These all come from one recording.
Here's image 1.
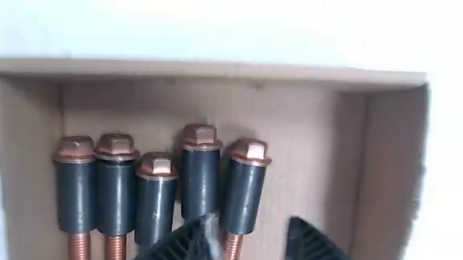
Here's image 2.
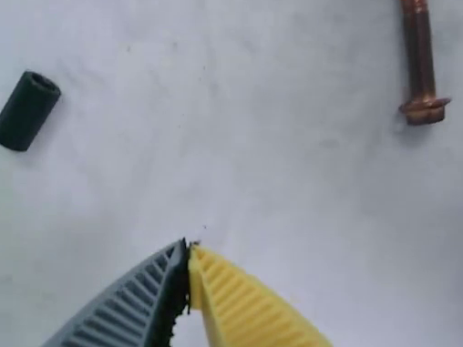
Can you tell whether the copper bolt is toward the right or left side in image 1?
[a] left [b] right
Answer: a
